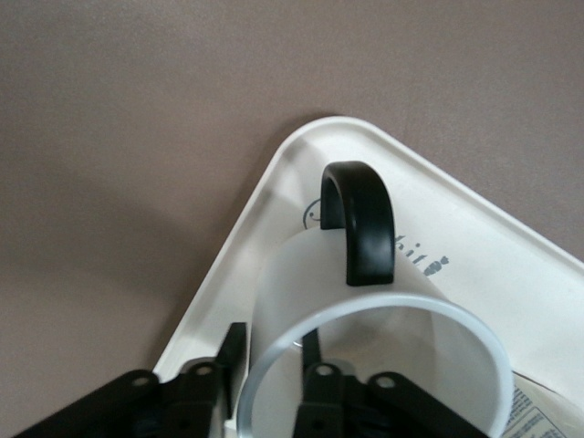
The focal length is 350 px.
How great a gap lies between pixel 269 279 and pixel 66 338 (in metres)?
0.132

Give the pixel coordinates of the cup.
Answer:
(383, 366)

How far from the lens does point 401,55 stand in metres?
0.165

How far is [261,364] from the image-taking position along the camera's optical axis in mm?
103

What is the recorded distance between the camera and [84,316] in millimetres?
194

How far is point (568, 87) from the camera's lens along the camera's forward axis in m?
0.176

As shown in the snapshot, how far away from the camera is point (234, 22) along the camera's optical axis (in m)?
0.155

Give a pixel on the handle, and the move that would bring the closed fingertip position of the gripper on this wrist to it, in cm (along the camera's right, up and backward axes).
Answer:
(362,219), offset (3.1, 6.3, 5.8)

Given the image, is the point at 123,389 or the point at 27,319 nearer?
the point at 123,389

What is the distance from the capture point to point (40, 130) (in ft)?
0.533

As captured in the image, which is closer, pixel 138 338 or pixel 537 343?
pixel 138 338

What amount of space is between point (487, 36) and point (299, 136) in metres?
0.101

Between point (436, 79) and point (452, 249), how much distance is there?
0.090 m

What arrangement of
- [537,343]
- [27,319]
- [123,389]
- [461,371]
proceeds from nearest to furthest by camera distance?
[123,389] → [461,371] → [27,319] → [537,343]

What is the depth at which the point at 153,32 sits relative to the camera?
0.154 metres

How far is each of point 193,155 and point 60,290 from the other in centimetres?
10.4

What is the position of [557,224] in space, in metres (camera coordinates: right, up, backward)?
(0.150, -0.001, -0.200)

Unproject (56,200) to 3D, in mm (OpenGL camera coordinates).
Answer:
(-118, 11, -173)

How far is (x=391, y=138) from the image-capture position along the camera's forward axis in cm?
16.7
